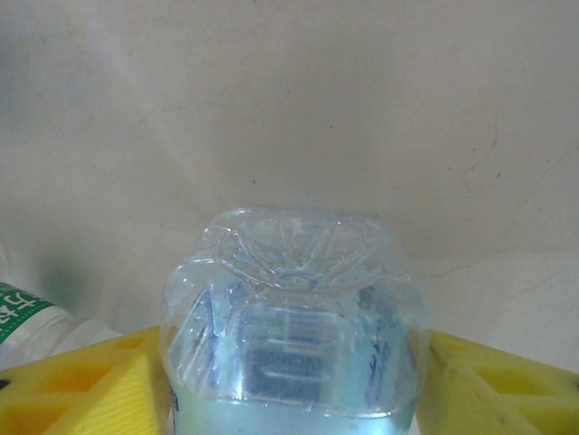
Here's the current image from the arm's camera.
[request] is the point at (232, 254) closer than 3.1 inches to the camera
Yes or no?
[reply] no
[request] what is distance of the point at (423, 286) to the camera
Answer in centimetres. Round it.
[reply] I'd say 12 centimetres.
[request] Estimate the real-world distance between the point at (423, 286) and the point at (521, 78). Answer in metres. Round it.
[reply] About 0.07 metres.
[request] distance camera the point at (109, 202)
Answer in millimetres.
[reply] Somewhere near 121 millimetres.
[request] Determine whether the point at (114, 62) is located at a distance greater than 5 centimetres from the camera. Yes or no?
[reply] yes
